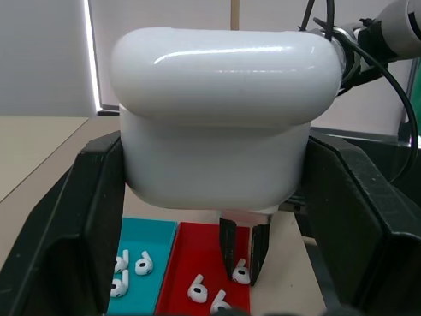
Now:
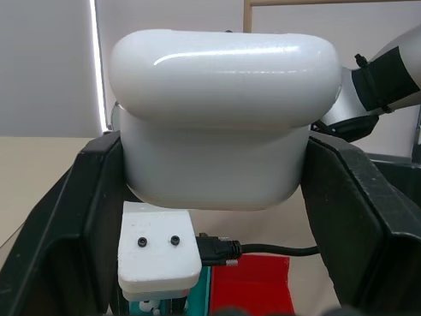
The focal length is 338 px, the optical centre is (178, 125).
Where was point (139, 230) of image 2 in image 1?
hidden
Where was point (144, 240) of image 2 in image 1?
hidden
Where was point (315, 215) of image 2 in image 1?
on the gripper
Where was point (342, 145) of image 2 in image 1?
on the gripper
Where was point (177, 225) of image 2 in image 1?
hidden
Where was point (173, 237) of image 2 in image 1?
hidden
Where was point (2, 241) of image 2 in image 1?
out of view
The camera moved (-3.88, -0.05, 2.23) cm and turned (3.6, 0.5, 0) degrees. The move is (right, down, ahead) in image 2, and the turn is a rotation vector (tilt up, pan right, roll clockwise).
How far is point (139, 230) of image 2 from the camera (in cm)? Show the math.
Same point in image 1: hidden, so can't triangulate
Depth ≈ 19.9 cm
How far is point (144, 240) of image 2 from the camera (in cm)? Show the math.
Same point in image 1: hidden, so can't triangulate
Depth ≈ 19.5 cm
